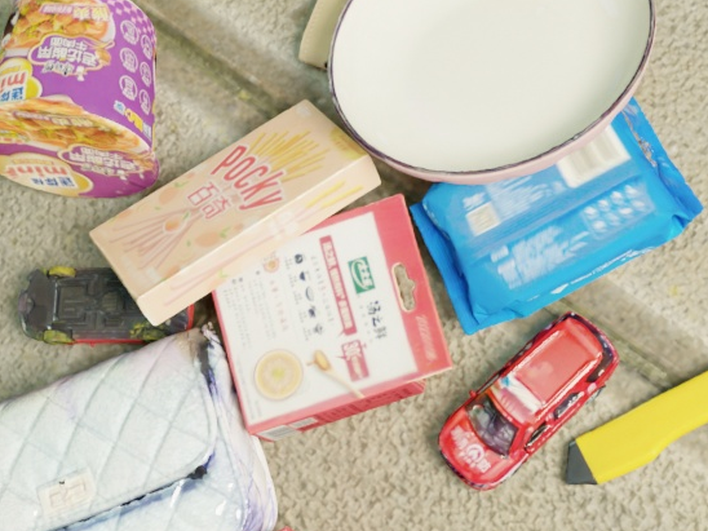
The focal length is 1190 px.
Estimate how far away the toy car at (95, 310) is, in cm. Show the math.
Edge pixels: (17, 302), (194, 310)
Physical size ≈ 10.9 cm
Size in pixels = √((194 - 17)² + (310 - 302)²) = 177 px
Depth = focal length · physical size / size in pixels = 1190 · 10.9 / 177 = 73.3 cm
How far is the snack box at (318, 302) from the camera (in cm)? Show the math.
Edge pixels: (224, 349), (431, 286)
Physical size ≈ 12.9 cm
Size in pixels = √((431 - 224)² + (349 - 286)²) = 216 px
Depth = focal length · physical size / size in pixels = 1190 · 12.9 / 216 = 71.1 cm
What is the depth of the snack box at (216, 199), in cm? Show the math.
Edge pixels: (119, 280), (348, 137)
Physical size ≈ 15.9 cm
Size in pixels = √((348 - 119)² + (280 - 137)²) = 270 px
Depth = focal length · physical size / size in pixels = 1190 · 15.9 / 270 = 70.1 cm
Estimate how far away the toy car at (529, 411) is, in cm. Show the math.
Edge pixels: (452, 470), (601, 330)
Physical size ≈ 11.9 cm
Size in pixels = √((601 - 452)² + (470 - 330)²) = 204 px
Depth = focal length · physical size / size in pixels = 1190 · 11.9 / 204 = 69.4 cm
